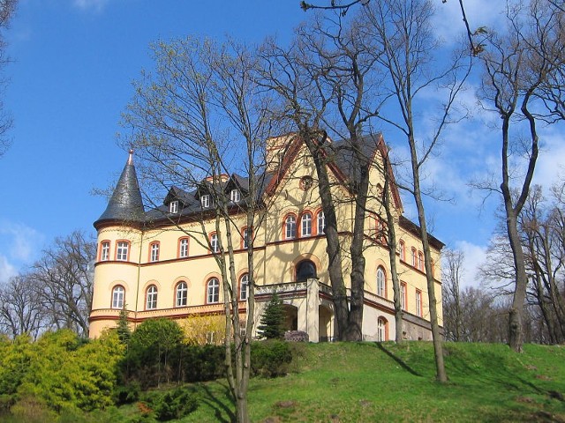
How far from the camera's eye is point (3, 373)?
22953 mm

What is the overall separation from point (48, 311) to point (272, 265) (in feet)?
85.3

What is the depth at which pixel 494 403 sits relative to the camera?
58.0 ft

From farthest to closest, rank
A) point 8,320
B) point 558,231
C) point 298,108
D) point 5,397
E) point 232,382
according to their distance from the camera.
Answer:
point 8,320, point 558,231, point 298,108, point 5,397, point 232,382

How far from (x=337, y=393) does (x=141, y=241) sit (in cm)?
2724

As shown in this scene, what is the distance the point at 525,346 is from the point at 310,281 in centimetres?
1093

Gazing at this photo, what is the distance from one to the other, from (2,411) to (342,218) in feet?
68.1

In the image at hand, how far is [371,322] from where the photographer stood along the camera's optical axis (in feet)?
118

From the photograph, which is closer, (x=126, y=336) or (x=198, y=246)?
(x=126, y=336)

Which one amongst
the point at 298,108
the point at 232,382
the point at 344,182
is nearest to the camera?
the point at 232,382

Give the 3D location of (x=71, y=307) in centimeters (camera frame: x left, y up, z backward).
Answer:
(1635, -748, -5147)

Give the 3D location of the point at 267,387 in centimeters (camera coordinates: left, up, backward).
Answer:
(47, -566, -2138)

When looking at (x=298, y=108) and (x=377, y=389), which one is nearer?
(x=377, y=389)

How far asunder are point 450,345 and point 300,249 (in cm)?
1390

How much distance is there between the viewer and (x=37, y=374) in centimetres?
2158

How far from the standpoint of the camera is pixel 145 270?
44094mm

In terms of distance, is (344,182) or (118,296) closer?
(344,182)

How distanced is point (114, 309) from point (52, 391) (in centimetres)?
2152

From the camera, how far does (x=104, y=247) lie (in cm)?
4375

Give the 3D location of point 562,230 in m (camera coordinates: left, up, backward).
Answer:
(-17.60, -1.19, -41.78)

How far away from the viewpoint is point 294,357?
79.4 ft

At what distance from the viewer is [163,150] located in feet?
61.6

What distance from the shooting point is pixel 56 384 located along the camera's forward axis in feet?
68.5
